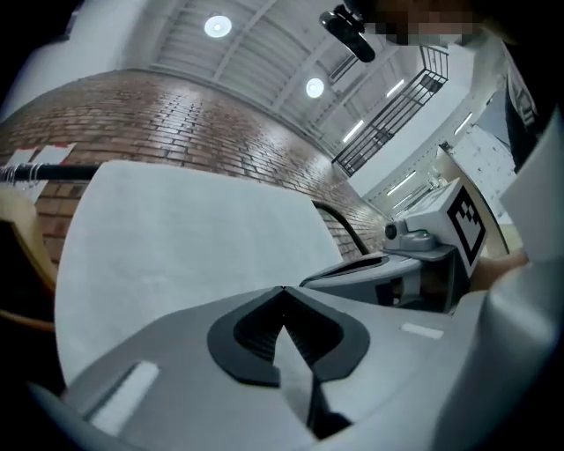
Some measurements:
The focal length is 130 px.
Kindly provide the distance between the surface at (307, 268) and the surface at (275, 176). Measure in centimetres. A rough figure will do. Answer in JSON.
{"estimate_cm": 71}

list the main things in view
Gripper jaws, white panel, brick wall, ceiling lights, railing, black-and-white marker, small camera, part of a person

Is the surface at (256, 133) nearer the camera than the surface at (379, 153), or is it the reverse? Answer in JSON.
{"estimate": "surface at (256, 133)"}

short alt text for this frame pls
Gripper view of a brick-walled room

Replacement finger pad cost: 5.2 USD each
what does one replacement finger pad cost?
One replacement finger pad costs 5.2 USD.

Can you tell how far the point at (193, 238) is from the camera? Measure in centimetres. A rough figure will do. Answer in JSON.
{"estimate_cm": 13}

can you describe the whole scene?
A wide fisheye view looks out over a grey gripper with black jaws, with a large white panel just beyond it. Behind that are a brick wall, a pale ceiling with lights and a dark railing up high. On the right there's another grey device with a small camera and a black-and-white square marker, and part of a person is visible at the top right.

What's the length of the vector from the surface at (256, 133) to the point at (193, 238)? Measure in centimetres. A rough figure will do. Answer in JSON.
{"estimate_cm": 141}

